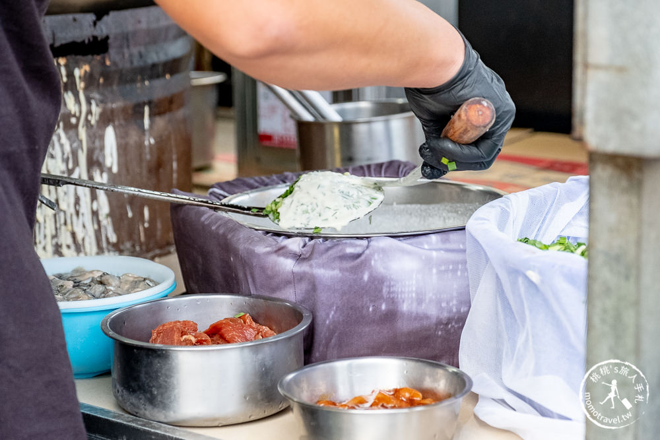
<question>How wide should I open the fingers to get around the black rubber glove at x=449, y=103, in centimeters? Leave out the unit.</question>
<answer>13.0</answer>
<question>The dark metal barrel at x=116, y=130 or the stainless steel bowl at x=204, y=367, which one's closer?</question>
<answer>stainless steel bowl</answer>
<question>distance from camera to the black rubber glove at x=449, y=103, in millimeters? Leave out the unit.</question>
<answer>1461</answer>
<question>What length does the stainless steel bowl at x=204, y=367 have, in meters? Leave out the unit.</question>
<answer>0.215</answer>
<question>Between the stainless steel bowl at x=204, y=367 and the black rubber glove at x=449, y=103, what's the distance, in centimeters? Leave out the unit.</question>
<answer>42.5</answer>
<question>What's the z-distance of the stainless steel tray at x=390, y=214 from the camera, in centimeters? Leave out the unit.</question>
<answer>181.9</answer>
